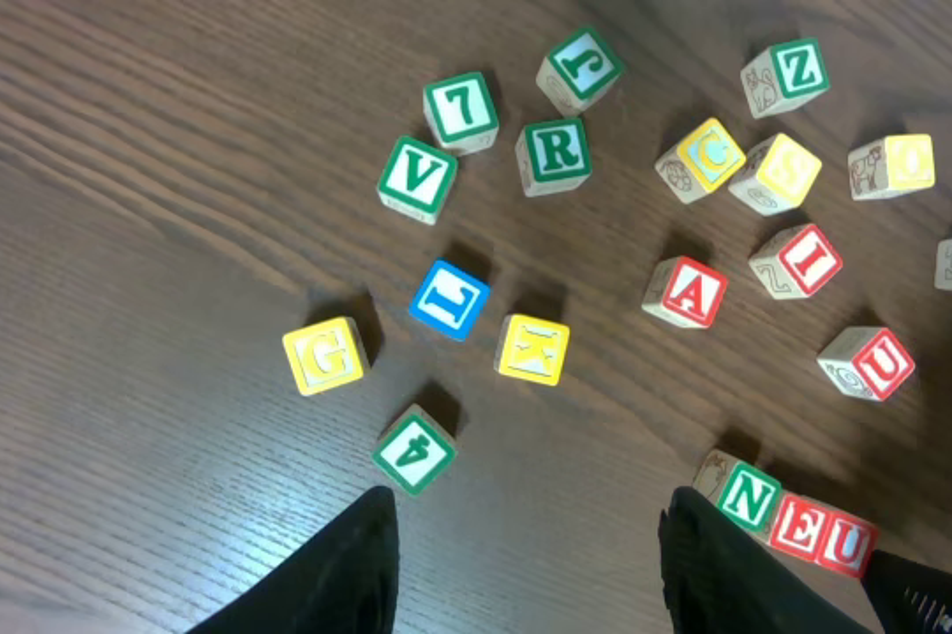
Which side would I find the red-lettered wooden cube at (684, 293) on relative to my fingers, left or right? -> My answer: right.
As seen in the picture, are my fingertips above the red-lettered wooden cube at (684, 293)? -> Nope.
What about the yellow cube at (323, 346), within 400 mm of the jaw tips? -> yep
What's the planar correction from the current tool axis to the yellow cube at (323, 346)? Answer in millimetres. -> Aligning the claw with the yellow cube at (323, 346) in gripper coordinates takes 93 mm to the left and 56 mm down.
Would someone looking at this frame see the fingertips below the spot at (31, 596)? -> Nope.
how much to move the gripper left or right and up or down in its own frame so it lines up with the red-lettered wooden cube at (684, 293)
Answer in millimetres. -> Move 82 mm to the right and 45 mm down.
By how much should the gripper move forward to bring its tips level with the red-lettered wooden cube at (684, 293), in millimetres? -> Still 198 mm.
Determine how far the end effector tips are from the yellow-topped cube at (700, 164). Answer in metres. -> Close to 0.247 m.
